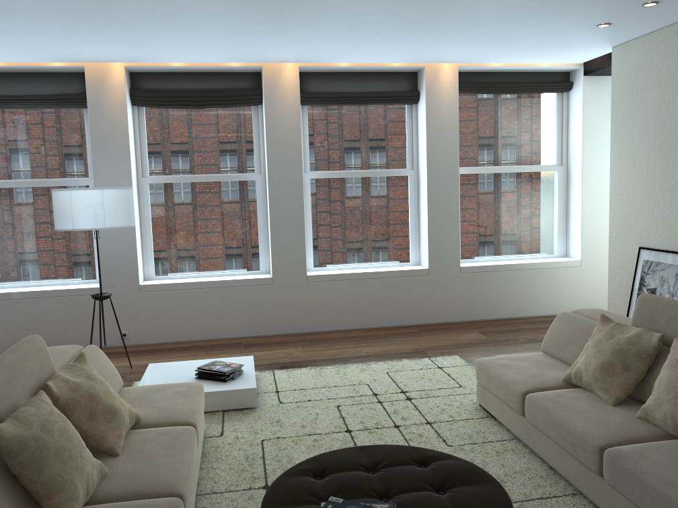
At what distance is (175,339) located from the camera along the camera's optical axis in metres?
6.64

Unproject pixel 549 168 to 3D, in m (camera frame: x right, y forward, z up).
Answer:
(2.66, 7.53, 1.07)

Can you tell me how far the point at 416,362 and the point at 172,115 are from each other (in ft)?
12.6

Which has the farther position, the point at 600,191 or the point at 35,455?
the point at 600,191

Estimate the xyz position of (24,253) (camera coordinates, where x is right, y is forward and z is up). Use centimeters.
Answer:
(-348, 659, 0)

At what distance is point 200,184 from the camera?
6.84 metres

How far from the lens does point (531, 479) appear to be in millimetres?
3283

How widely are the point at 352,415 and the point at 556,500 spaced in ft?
5.25

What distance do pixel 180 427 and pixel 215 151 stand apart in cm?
424

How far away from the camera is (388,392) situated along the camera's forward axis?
4744 mm

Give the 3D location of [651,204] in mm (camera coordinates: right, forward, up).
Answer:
(2961, 5661, 469)

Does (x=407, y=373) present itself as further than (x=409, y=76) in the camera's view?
No

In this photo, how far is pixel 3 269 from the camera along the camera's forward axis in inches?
259

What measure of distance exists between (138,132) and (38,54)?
1333 mm

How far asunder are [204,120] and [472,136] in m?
3.23

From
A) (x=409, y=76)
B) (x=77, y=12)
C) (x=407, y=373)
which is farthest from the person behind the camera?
(x=409, y=76)

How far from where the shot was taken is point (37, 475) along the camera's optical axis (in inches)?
87.8

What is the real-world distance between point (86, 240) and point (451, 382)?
14.2ft

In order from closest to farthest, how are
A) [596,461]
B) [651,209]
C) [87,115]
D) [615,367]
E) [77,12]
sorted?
[596,461]
[615,367]
[77,12]
[651,209]
[87,115]

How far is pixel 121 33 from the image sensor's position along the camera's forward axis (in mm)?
4996

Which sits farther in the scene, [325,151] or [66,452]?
[325,151]

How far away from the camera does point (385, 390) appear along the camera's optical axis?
478cm

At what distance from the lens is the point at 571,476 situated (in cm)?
315
